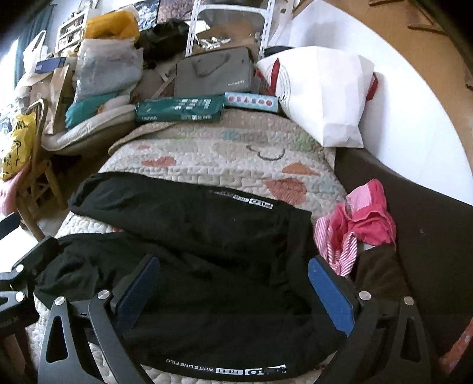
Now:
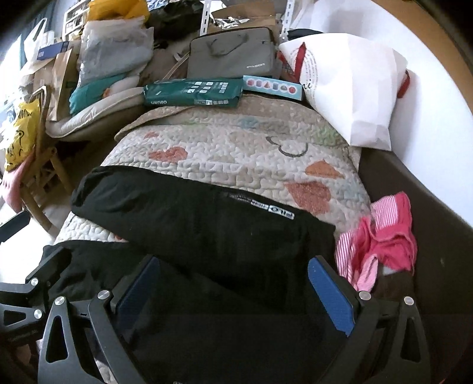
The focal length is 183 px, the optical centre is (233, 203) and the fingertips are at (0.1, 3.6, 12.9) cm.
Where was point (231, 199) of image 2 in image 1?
[216, 195]
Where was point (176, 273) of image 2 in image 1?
[168, 254]
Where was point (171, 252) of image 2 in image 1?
[163, 238]
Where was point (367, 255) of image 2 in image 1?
[345, 235]
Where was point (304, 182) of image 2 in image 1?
[280, 179]
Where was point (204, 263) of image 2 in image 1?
[194, 245]
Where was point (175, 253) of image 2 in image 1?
[167, 239]
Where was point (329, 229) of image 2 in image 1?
[306, 215]
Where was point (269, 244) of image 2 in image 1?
[251, 228]
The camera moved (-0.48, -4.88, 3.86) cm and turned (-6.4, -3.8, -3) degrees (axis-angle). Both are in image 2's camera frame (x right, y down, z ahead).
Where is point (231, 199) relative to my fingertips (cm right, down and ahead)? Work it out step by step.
Match in image 1: (216, 195)
Lens distortion: small
Corrected for the turn = (216, 195) rotated by (6.4, 3.8, 3) degrees = (229, 174)
Shift in y = 174 - 199 = -25 px
Pixels from centre = 174 - 203 = -29 px
Depth = (focal length × move down - pixels from centre × move ahead) / shift = (183 × (-4.88) - (-29) × 3.86) / (-25) = (-893.04 - (-111.94)) / (-25) = -781.1 / (-25) = 31.2 cm
Right of the camera = (x - centre x) × depth / focal length = (231 - 233) × 31.2 / 183 = -0.3 cm
Down from the camera = (y - centre y) × depth / focal length = (199 - 203) × 31.2 / 183 = -0.7 cm
From the fingertips = (right, down, depth) - fingertips = (-0.3, -0.7, 31.2) - (0.1, 3.6, 12.9) = (-0.4, -4.3, 18.3) cm
Between the fingers? no
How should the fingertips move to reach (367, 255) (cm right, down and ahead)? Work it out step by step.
Match in image 1: (345, 235)
Lens distortion: too large to triangulate
Depth by eye ≈ 23.8 cm
Right of the camera ≈ 22.6 cm
Down from the camera ≈ 8.9 cm
From the fingertips = (right, down, depth) - fingertips = (22.6, 8.9, 23.8) - (0.1, 3.6, 12.9) = (22.5, 5.3, 10.9) cm
Between the fingers? no
